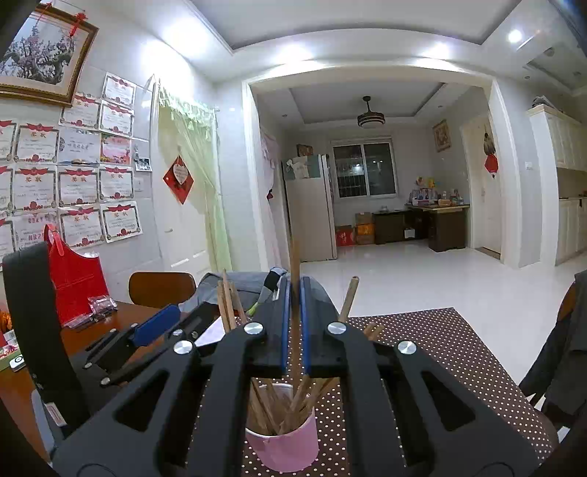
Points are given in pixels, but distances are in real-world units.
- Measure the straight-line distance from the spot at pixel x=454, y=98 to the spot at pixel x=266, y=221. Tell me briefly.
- Roughly 3.49 m in a straight line.
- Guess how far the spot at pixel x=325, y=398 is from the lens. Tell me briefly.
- 0.28 m from the camera.
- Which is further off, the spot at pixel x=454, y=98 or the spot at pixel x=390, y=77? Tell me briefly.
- The spot at pixel x=454, y=98, I'd say.
